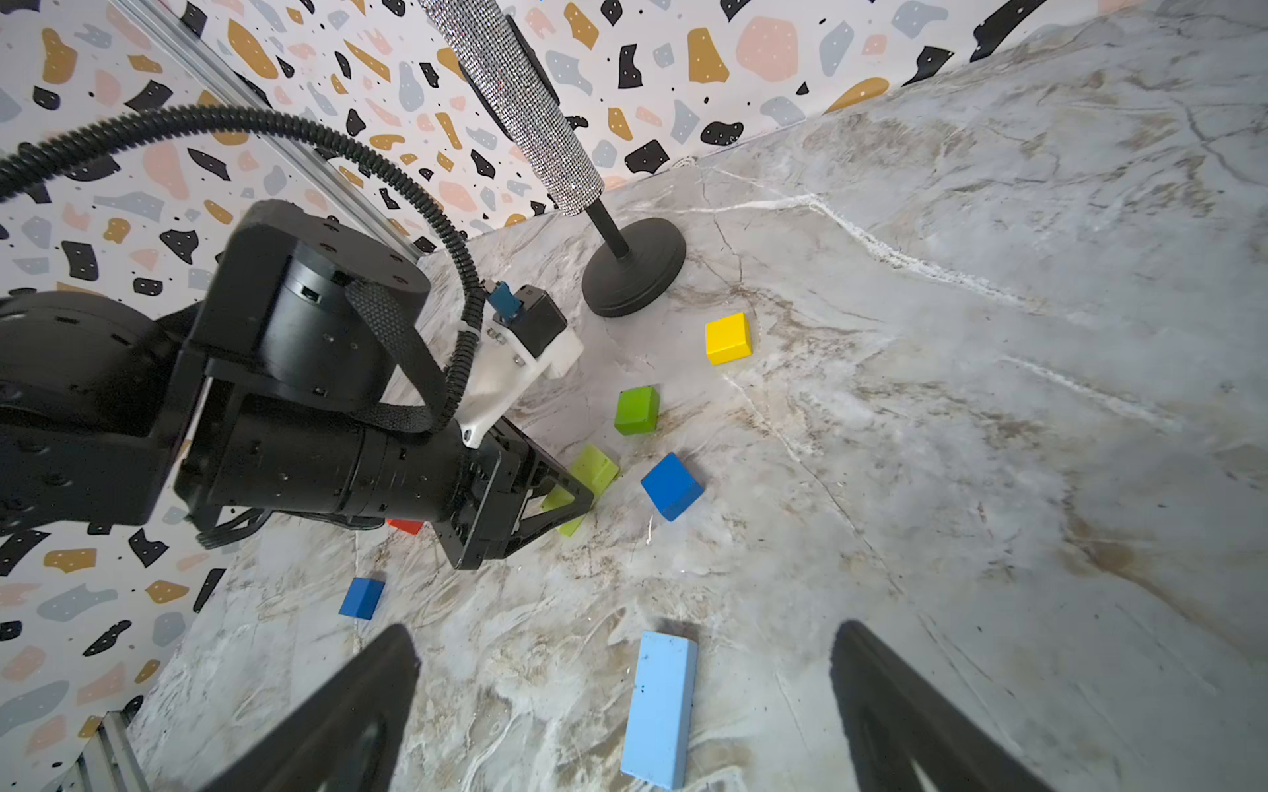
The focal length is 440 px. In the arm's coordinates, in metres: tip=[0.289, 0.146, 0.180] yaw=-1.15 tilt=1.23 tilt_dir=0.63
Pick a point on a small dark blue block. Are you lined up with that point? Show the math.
Small dark blue block: pixel (671, 488)
Where the gripper would land, going straight down: (800, 725)
Offset right in the picture ≈ -0.047 m
Offset up in the picture ≈ 0.118 m
Picture right, in the arm's axes = (cos(yaw), sin(yaw)) = (cos(-1.15), sin(-1.15)) = (0.408, -0.913)
Picture up, in the arm's axes = (-sin(yaw), cos(yaw)) = (0.913, 0.408)
Move = offset right * picture right + offset up * picture up = -0.047 * (0.408, -0.913) + 0.118 * (0.913, 0.408) = (0.089, 0.091) m
New position = tip + move = (0.289, 0.146) + (0.089, 0.091) = (0.378, 0.237) m
Length of the move = sqrt(0.089^2 + 0.091^2) = 0.127 m
Lined up (within 0.02 m)? 0.127 >= 0.02, so no
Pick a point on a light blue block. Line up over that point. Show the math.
Light blue block: pixel (654, 760)
Where the gripper would land, going straight down: (800, 725)
Offset right in the picture ≈ -0.068 m
Offset up in the picture ≈ -0.011 m
Picture right, in the arm's axes = (cos(yaw), sin(yaw)) = (cos(-1.15), sin(-1.15)) = (0.408, -0.913)
Picture up, in the arm's axes = (-sin(yaw), cos(yaw)) = (0.913, 0.408)
Move = offset right * picture right + offset up * picture up = -0.068 * (0.408, -0.913) + (-0.011) * (0.913, 0.408) = (-0.038, 0.058) m
New position = tip + move = (0.289, 0.146) + (-0.038, 0.058) = (0.251, 0.204) m
Length of the move = sqrt((-0.038)^2 + 0.058^2) = 0.069 m
Lined up before moving (within 0.02 m)? 0.069 >= 0.02, so no
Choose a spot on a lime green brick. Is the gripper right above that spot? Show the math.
Lime green brick: pixel (592, 468)
Where the gripper would land, going straight down: (800, 725)
Offset right in the picture ≈ -0.108 m
Offset up in the picture ≈ 0.150 m
Picture right, in the arm's axes = (cos(yaw), sin(yaw)) = (cos(-1.15), sin(-1.15)) = (0.408, -0.913)
Picture up, in the arm's axes = (-sin(yaw), cos(yaw)) = (0.913, 0.408)
Move = offset right * picture right + offset up * picture up = -0.108 * (0.408, -0.913) + 0.150 * (0.913, 0.408) = (0.093, 0.160) m
New position = tip + move = (0.289, 0.146) + (0.093, 0.160) = (0.382, 0.306) m
Length of the move = sqrt(0.093^2 + 0.160^2) = 0.185 m
Lined up (within 0.02 m)? 0.185 >= 0.02, so no
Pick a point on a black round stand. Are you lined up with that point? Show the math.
Black round stand: pixel (631, 270)
Where the gripper would land, going straight down: (800, 725)
Offset right in the picture ≈ -0.065 m
Offset up in the picture ≈ 0.337 m
Picture right, in the arm's axes = (cos(yaw), sin(yaw)) = (cos(-1.15), sin(-1.15)) = (0.408, -0.913)
Picture up, in the arm's axes = (-sin(yaw), cos(yaw)) = (0.913, 0.408)
Move = offset right * picture right + offset up * picture up = -0.065 * (0.408, -0.913) + 0.337 * (0.913, 0.408) = (0.281, 0.197) m
New position = tip + move = (0.289, 0.146) + (0.281, 0.197) = (0.570, 0.343) m
Length of the move = sqrt(0.281^2 + 0.197^2) = 0.343 m
Lined up (within 0.02 m)? 0.343 >= 0.02, so no
